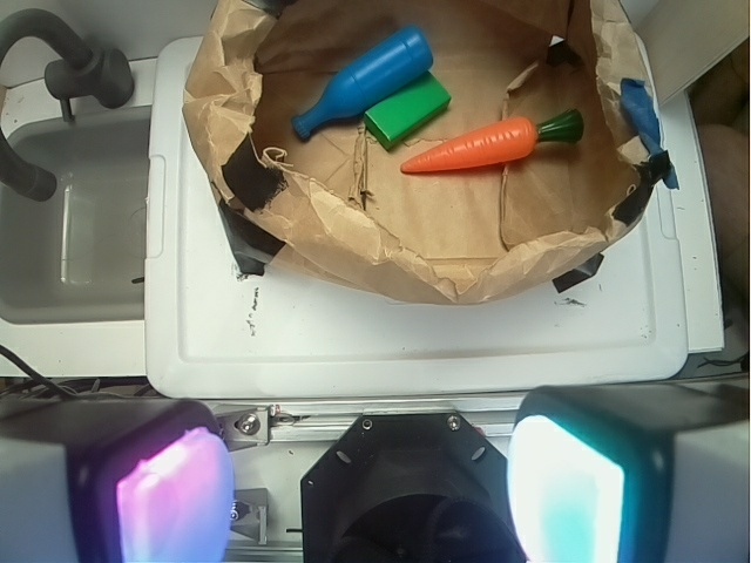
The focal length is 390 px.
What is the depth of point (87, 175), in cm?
34.5
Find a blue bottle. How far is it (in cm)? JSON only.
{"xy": [403, 58], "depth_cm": 26.3}
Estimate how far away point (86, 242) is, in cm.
33.9
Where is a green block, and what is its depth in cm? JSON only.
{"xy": [397, 116], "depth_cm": 28.0}
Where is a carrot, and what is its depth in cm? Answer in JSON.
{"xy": [509, 140], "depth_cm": 26.5}
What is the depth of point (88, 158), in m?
0.343
